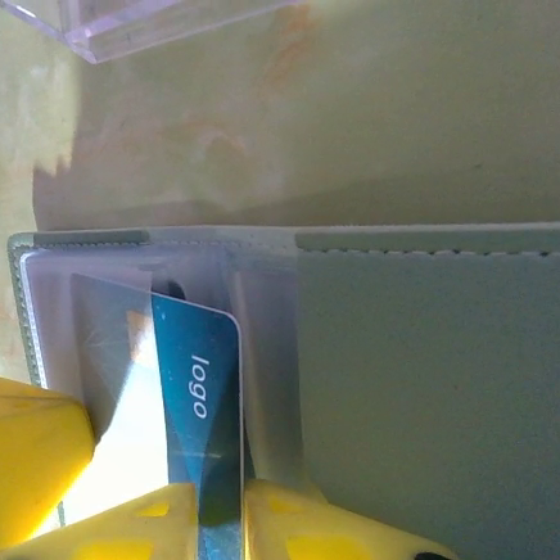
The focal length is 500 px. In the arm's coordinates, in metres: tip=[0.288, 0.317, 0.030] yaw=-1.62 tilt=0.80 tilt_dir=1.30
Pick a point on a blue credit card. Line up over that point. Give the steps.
Blue credit card: at (199, 373)
Spot straight below the gripper: (218, 504)
Gap right in the image ~ -0.004 m
Gap up in the image ~ 0.025 m
Image right, in the arm's axes = (cos(yaw), sin(yaw)) = (cos(-1.62), sin(-1.62)) = (-0.049, -0.999)
Image up, in the arm's axes = (-sin(yaw), cos(yaw)) = (0.999, -0.049)
Move = gap right * image right + gap up * image up = -0.004 * (-0.049, -0.999) + 0.025 * (0.999, -0.049) = (0.025, 0.003) m
New position = tip + move = (0.288, 0.317) + (0.025, 0.003) = (0.313, 0.320) m
Distance to move = sqrt(0.025**2 + 0.003**2) = 0.025 m
Lined up before moving (within 0.02 m)? 0.025 >= 0.02, so no
